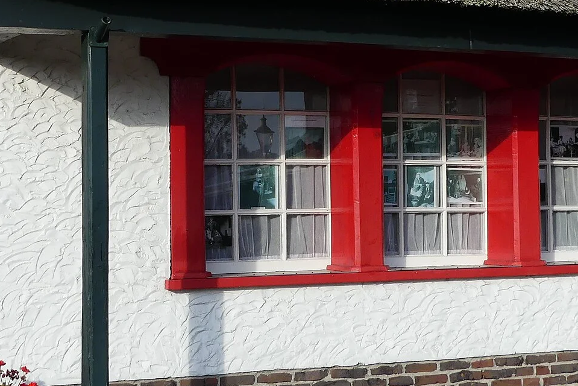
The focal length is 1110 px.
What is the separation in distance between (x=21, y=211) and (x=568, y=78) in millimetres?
4188

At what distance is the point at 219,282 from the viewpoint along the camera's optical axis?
6933 mm

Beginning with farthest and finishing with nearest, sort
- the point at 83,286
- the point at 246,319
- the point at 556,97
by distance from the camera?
the point at 556,97, the point at 246,319, the point at 83,286

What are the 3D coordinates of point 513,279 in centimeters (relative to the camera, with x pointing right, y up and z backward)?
(156, -60, -775)

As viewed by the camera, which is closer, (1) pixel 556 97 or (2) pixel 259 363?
(2) pixel 259 363

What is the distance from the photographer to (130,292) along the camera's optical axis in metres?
6.79

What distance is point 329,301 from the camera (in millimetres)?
7208

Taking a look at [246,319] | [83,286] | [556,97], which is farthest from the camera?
[556,97]

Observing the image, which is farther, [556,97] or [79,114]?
[556,97]

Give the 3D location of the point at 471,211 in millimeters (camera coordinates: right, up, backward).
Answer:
(1306, -131, -7980)

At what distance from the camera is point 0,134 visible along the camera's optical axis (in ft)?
21.5

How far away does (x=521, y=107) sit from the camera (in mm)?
7823

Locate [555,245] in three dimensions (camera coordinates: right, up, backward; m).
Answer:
(1.97, -0.38, -8.24)

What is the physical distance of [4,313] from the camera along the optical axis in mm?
6536

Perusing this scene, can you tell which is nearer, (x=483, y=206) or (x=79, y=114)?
(x=79, y=114)

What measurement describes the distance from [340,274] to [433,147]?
1274 mm

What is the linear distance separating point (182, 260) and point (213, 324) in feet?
1.45

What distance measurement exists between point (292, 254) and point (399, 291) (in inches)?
29.6

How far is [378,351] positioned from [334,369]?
34 centimetres

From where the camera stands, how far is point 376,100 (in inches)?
291

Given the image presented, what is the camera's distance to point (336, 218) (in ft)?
24.6

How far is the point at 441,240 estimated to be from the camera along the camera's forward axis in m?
7.88

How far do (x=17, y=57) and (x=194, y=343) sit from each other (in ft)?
6.68
